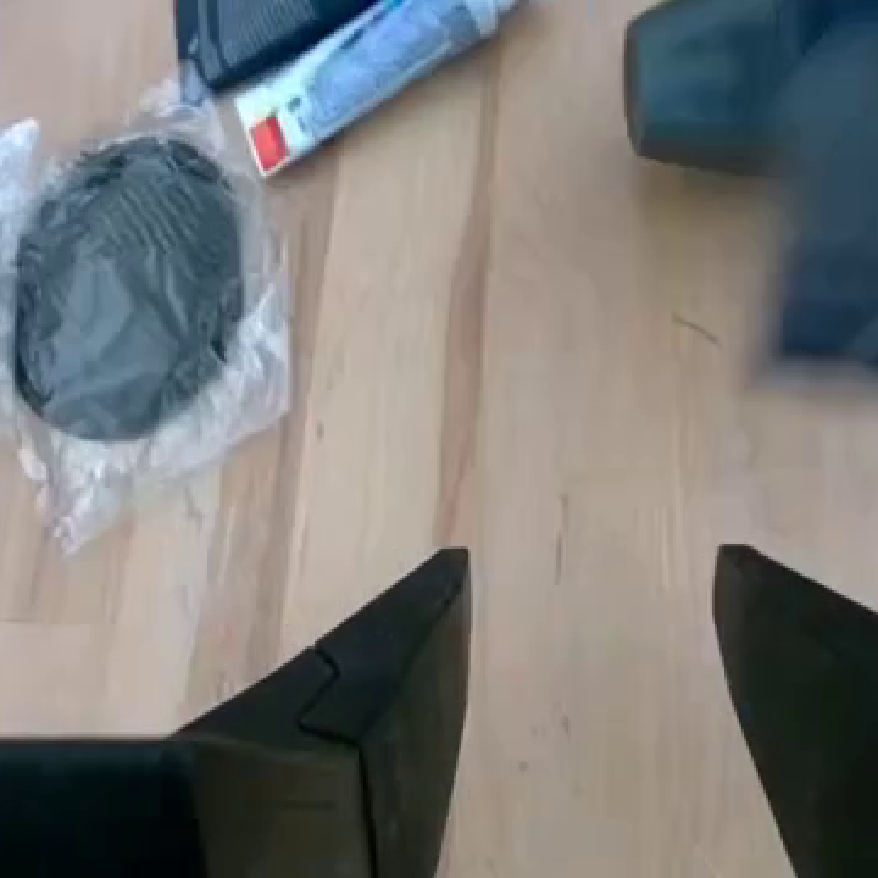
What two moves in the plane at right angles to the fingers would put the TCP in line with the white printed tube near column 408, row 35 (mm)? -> left 42 millimeters, up 86 millimeters
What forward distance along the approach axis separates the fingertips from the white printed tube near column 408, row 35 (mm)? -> 154 millimeters
